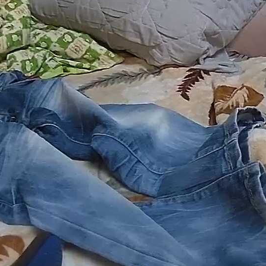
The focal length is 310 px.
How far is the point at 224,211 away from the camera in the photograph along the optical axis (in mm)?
312

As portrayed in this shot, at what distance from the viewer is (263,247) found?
0.263 meters

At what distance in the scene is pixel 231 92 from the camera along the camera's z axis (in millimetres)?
568

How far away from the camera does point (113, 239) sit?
25.8 cm

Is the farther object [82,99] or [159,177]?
[82,99]

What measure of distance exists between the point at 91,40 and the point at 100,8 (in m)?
0.080

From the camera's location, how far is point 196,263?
0.251 m

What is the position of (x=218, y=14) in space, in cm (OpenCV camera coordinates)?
(18.4, -27.2, 63.5)

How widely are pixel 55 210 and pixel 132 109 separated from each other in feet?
0.710

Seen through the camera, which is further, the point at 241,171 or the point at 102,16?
the point at 102,16

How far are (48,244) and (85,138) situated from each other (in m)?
0.352

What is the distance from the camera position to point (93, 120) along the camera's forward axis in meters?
0.431

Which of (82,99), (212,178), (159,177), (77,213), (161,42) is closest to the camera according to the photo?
(77,213)

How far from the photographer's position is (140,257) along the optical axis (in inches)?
9.54

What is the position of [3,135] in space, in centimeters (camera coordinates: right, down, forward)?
(-19.5, 0.2, 42.6)

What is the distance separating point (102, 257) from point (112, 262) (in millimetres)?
12

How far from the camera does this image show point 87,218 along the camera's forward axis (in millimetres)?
279

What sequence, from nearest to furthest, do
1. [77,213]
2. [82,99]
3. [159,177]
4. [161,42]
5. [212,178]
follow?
[77,213], [212,178], [159,177], [82,99], [161,42]

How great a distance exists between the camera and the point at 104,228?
0.880 feet

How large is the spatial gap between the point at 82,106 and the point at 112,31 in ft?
0.913

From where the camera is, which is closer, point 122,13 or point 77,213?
point 77,213

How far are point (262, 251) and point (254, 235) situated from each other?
24 millimetres

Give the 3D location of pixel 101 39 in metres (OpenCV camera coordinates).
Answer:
(-0.079, -0.221, 0.697)
